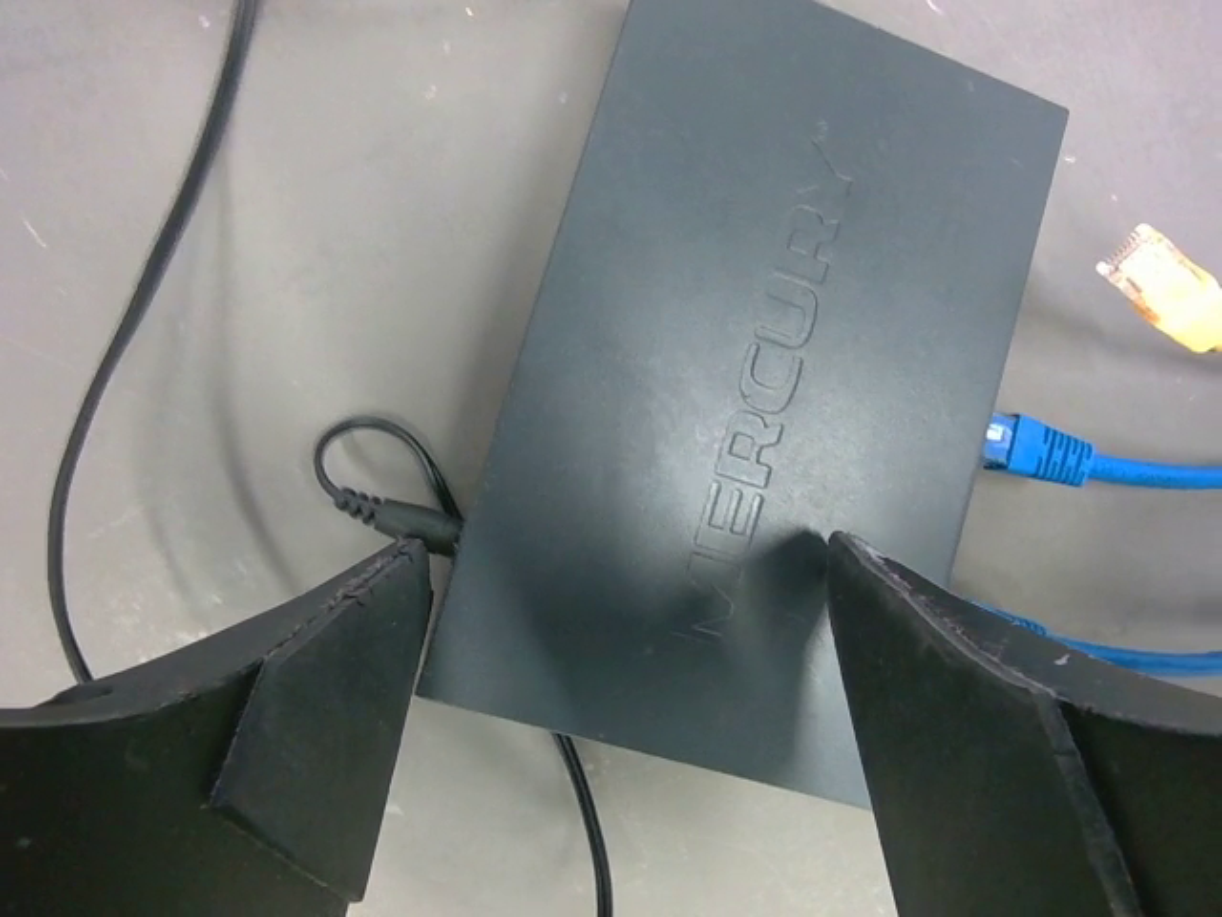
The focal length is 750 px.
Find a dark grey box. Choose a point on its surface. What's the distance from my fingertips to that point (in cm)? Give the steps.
Where the fingertips would meet: at (625, 556), depth ~ 14.9 cm
Dark grey box: at (760, 358), depth ~ 15.2 cm
Ahead = object depth - fingertip depth = 15.2 - 14.9 = 0.3 cm
Right of the fingertips ~ 2.8 cm
Down from the fingertips ~ -4.0 cm
Distance = sqrt(ahead**2 + right**2 + down**2) = sqrt(0.3**2 + 2.8**2 + (-4.0)**2) = 4.9 cm
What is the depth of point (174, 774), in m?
0.068
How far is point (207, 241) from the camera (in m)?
0.161
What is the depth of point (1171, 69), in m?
0.198
